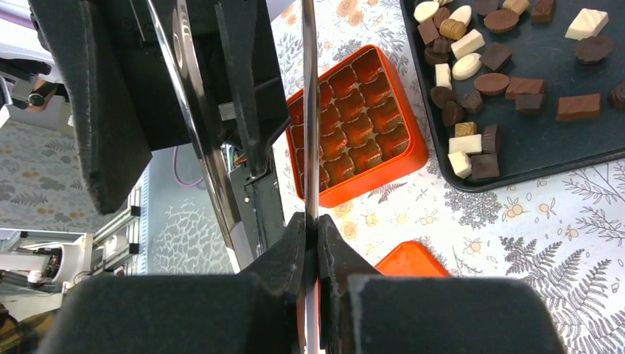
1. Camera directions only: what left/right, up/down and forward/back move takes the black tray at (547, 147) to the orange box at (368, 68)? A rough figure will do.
Left by 17 cm, up by 13 cm, forward by 12 cm.
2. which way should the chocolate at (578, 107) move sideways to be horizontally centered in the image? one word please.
Left.
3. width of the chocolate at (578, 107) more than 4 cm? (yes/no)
No.
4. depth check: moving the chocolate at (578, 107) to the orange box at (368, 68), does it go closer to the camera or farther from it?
Farther.
